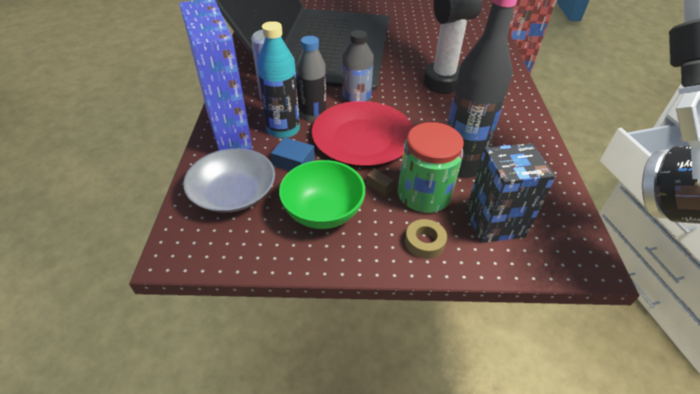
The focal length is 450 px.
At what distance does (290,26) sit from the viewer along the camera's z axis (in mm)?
1089

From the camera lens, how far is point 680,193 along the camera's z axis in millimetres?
478

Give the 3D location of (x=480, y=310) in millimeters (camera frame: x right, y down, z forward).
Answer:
(432, 376, 1478)

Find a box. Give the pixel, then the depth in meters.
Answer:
[217, 73], 0.681 meters

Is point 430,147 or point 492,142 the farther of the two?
point 492,142

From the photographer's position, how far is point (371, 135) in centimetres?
83.5

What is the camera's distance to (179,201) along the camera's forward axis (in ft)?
2.35

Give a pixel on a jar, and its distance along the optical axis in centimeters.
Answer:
[671, 186], 48.4 centimeters

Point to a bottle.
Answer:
[311,80]

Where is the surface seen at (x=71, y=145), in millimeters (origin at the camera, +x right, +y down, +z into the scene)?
(-1253, -230, 2013)

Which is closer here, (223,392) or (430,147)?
(430,147)

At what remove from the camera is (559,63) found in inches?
102.26

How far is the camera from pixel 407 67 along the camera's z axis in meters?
1.01

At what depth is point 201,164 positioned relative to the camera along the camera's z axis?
736 mm

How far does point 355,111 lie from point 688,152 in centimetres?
54.2

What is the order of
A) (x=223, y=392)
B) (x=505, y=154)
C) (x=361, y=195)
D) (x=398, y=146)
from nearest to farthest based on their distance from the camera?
1. (x=505, y=154)
2. (x=361, y=195)
3. (x=398, y=146)
4. (x=223, y=392)

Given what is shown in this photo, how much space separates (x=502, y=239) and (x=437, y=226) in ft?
0.33

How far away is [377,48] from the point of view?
1.05 metres

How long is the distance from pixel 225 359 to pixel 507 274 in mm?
1008

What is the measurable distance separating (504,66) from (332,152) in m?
0.31
